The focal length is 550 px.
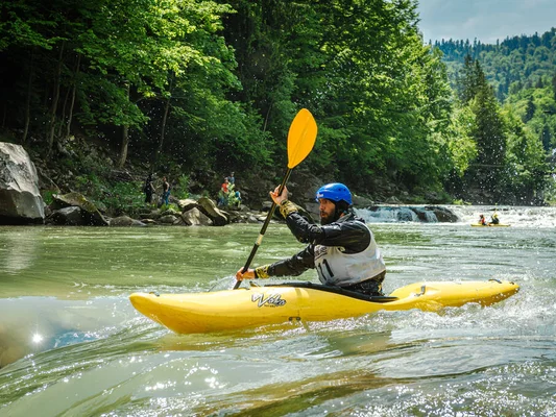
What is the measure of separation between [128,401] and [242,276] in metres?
2.51

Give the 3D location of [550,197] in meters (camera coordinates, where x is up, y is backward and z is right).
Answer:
(1.56, -78.32, 38.75)

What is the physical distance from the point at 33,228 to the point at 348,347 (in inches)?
398

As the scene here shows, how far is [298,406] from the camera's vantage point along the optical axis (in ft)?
7.57

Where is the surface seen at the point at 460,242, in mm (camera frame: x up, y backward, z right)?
(-805, -13040, 4336)

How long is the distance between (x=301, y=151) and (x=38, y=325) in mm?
3435

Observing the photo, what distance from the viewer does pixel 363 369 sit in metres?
2.88

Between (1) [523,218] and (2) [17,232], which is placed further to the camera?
(1) [523,218]

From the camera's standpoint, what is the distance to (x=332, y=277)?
15.6 feet

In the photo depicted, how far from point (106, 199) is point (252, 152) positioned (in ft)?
27.9

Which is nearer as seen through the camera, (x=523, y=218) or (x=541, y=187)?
(x=523, y=218)

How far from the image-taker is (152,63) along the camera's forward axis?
16.2 meters

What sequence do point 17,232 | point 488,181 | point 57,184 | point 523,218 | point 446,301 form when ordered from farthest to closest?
1. point 488,181
2. point 523,218
3. point 57,184
4. point 17,232
5. point 446,301

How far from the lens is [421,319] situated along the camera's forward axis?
4447mm

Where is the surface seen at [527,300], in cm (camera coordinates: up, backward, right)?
(-95, -567, 257)

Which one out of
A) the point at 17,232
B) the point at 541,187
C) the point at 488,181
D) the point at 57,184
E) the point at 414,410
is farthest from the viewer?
the point at 541,187

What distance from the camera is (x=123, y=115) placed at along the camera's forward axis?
1643cm

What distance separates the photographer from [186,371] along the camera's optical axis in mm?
2849

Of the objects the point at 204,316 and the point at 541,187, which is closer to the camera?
the point at 204,316

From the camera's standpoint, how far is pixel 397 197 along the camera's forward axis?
1347 inches

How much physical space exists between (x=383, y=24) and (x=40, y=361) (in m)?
28.7

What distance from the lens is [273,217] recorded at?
20922 mm

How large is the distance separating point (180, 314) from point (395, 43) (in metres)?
30.2
